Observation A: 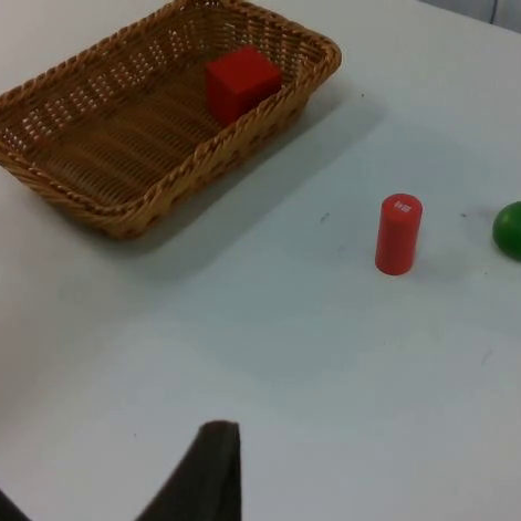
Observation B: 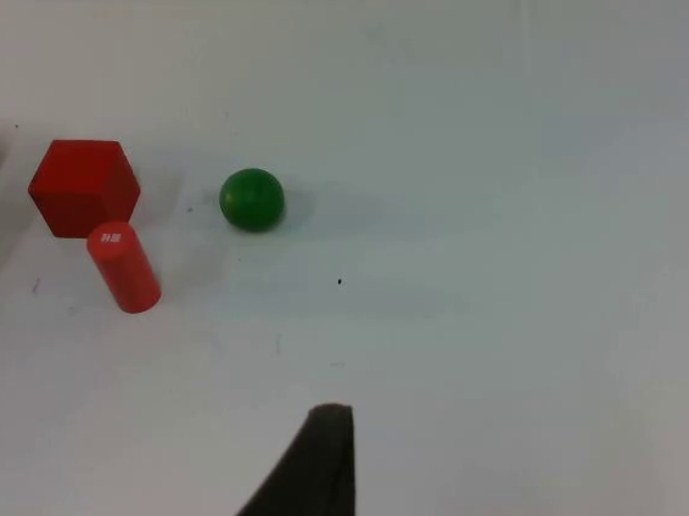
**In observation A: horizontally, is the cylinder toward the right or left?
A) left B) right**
B

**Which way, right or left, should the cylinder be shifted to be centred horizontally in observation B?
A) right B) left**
A

